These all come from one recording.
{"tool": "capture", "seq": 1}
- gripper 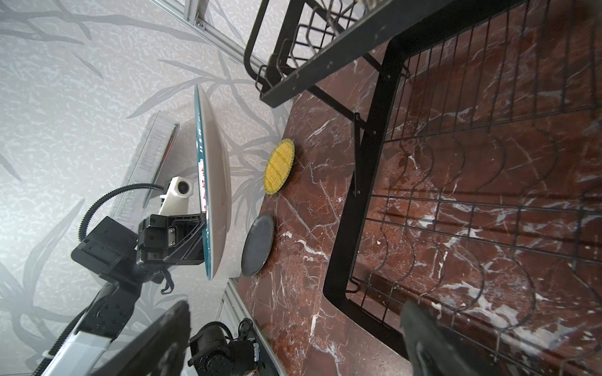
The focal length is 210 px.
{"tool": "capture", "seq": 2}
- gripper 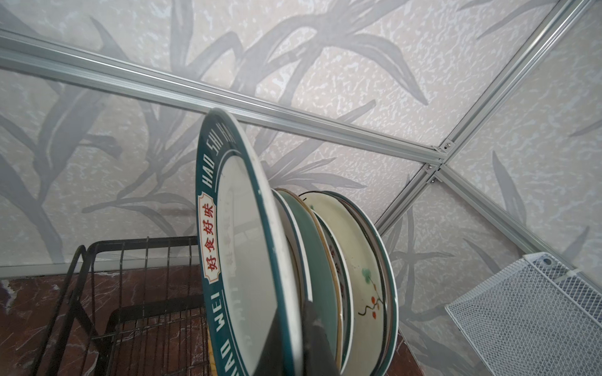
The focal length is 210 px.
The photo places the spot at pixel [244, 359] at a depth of 16.9 centimeters.
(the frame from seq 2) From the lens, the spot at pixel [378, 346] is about 17.0 centimeters away.
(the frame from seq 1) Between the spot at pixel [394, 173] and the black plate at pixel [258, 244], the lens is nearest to the spot at pixel [394, 173].
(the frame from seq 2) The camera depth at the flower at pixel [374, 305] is 17.7 centimeters.
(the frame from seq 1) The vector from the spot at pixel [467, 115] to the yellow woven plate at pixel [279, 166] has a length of 50.8 centimeters.
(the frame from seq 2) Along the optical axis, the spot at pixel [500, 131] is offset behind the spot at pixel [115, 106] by 17.2 centimeters.
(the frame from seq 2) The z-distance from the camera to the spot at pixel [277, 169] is 46.1 centimeters.
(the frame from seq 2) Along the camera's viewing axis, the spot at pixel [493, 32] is 39.3 centimeters out.
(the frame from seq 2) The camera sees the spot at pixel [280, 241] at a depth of 6.7 centimeters.
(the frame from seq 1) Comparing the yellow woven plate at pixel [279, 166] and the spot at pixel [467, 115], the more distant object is the yellow woven plate at pixel [279, 166].
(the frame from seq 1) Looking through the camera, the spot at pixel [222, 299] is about 79.2 centimeters away.
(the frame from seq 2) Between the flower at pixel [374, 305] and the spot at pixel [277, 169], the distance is 32.9 centimeters.
